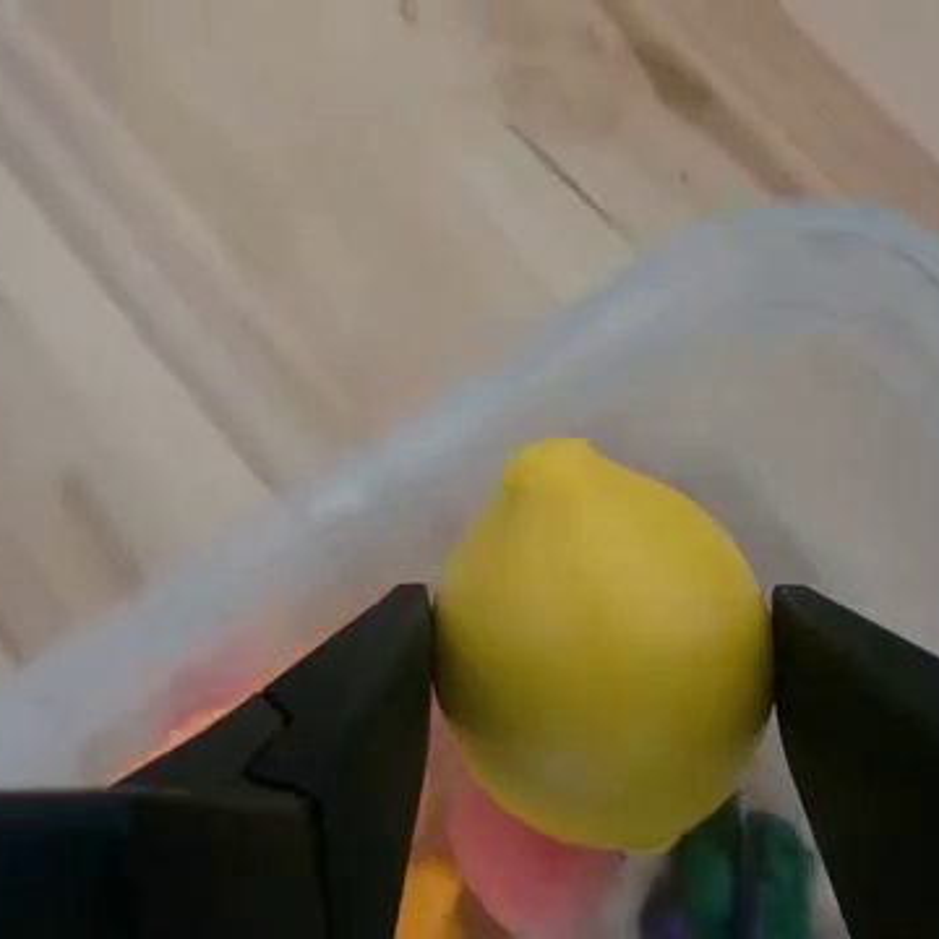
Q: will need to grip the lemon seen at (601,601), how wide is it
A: I'd say 4.1 centimeters.
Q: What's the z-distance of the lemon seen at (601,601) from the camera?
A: Around 9.1 centimeters.
